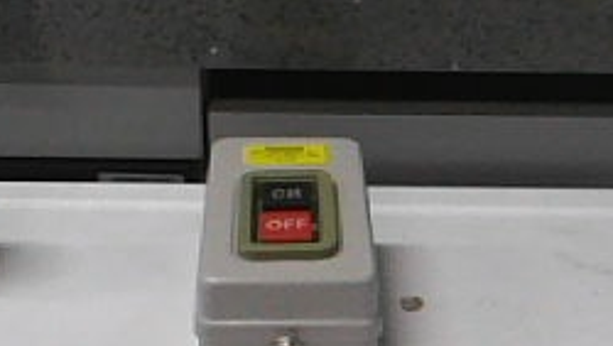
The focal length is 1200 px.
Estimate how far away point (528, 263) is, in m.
0.466
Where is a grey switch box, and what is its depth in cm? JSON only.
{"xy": [290, 268], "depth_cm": 37.6}
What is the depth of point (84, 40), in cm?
49.1
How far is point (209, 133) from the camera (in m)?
0.523
